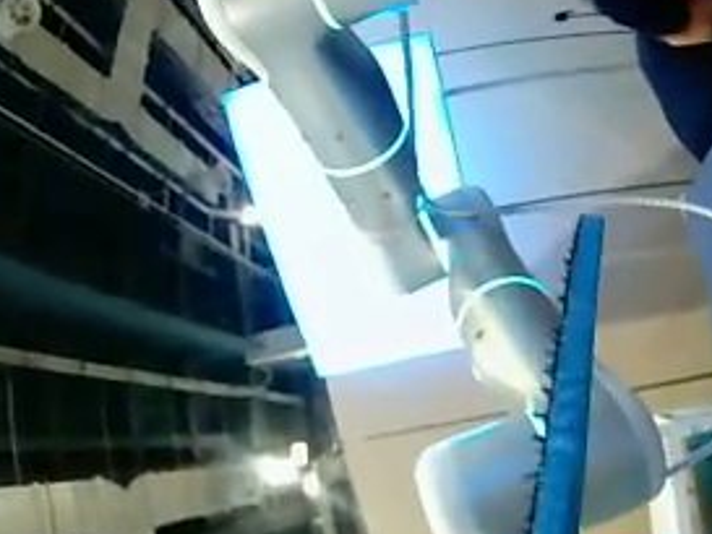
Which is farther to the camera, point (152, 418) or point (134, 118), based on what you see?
point (134, 118)

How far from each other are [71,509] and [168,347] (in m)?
1.843

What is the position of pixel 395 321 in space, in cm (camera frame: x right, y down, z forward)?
(13.4, 18.7, 187.9)

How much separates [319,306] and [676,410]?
1.348 metres

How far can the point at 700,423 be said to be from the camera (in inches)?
57.27

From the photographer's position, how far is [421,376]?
2.172 meters

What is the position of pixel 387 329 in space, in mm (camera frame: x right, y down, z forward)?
(108, 215, 1894)

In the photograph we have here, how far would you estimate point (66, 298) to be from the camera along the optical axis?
13.554ft

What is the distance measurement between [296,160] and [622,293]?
1329 millimetres

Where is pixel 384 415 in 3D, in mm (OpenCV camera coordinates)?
(111, 605, 2204)

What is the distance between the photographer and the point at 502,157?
7.158 feet

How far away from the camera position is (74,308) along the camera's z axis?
13.699 feet

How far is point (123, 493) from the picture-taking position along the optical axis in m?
4.091

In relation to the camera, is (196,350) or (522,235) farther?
(196,350)

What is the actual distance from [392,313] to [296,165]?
0.598 m

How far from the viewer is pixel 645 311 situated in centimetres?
196.1

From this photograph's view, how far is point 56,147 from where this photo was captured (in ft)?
13.732

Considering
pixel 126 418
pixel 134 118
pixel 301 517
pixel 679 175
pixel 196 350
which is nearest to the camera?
pixel 679 175

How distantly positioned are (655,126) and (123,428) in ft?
14.468

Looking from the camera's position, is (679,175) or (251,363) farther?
(251,363)

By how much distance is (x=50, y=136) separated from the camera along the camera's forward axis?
4.090 metres

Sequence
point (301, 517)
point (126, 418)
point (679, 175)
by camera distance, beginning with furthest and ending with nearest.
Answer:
point (301, 517), point (126, 418), point (679, 175)

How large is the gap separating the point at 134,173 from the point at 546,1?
4079 millimetres
